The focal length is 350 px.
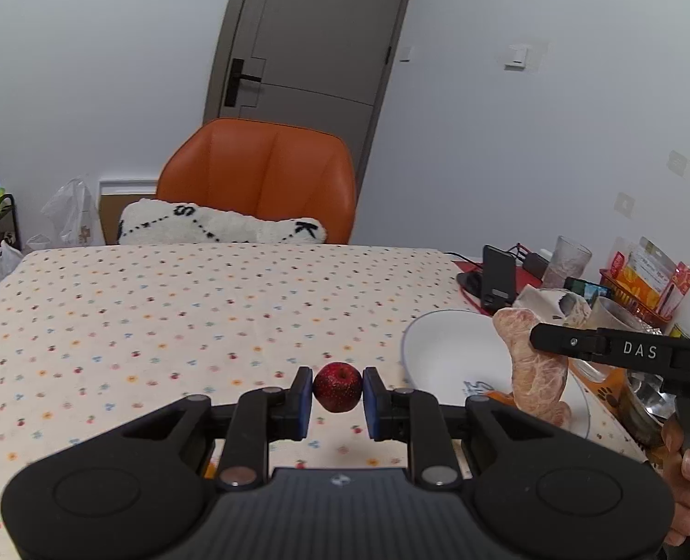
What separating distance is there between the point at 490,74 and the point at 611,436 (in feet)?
3.979

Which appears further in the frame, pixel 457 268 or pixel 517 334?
pixel 457 268

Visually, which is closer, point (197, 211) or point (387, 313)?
point (387, 313)

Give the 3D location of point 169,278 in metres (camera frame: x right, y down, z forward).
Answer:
(-0.204, -0.003, 0.364)

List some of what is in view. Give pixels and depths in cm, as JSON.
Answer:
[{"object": "white cushion", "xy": [222, 225], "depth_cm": 68.6}, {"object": "orange chair", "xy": [260, 184], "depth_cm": 78.5}, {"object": "small dark red apple", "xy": [337, 386], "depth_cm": 13.9}, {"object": "white plate", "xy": [453, 350], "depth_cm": 34.2}]

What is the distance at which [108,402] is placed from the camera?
0.200 meters

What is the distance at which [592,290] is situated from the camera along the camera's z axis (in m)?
0.529

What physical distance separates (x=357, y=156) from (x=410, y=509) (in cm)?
185.7

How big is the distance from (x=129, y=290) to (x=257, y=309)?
0.489 ft

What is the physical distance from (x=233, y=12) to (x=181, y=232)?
1210mm

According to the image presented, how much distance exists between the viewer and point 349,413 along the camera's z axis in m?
0.257

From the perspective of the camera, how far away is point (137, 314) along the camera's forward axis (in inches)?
11.63

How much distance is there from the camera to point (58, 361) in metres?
0.211

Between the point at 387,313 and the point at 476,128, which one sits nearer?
the point at 387,313

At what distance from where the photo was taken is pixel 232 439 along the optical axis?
71 mm

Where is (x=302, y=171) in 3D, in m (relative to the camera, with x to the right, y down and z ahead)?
(-0.097, -0.249, 0.758)

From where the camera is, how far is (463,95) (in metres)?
1.147

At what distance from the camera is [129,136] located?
123.5cm
